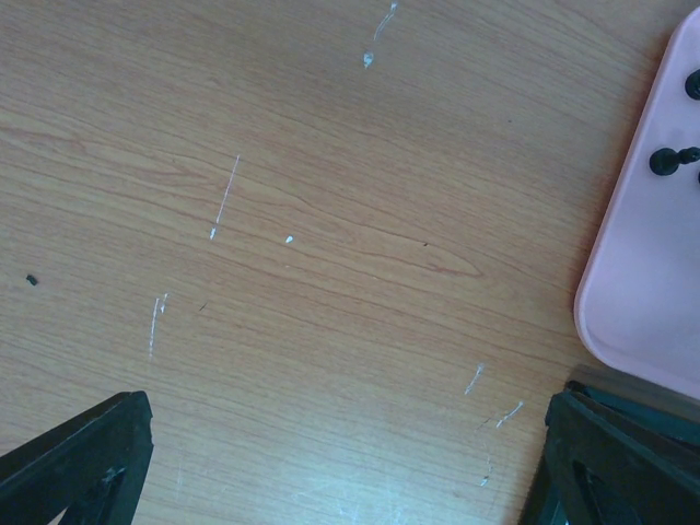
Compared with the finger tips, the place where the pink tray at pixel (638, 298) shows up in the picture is higher.
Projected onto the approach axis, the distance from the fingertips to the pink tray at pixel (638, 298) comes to 14.6 cm.
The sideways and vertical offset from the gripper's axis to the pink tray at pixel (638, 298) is 17.0 cm to the right and 5.1 cm down.
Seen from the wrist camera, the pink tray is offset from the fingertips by 17.0 cm to the right.
